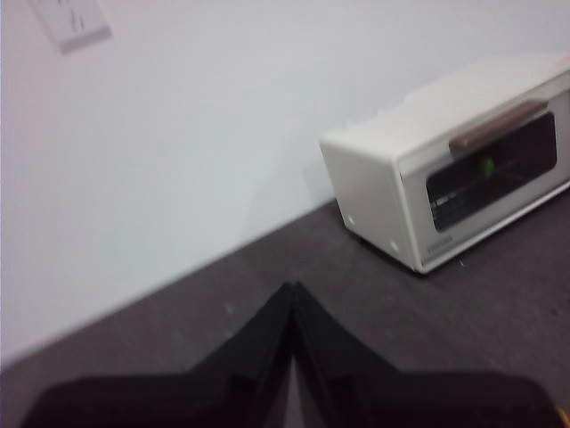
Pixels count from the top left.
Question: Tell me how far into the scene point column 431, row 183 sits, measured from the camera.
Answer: 20.0 in

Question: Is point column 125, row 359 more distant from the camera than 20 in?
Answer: yes

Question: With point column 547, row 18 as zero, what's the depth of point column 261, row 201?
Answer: -6.0 in

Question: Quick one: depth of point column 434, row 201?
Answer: 20.5 in

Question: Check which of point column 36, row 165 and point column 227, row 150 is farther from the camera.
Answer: point column 227, row 150

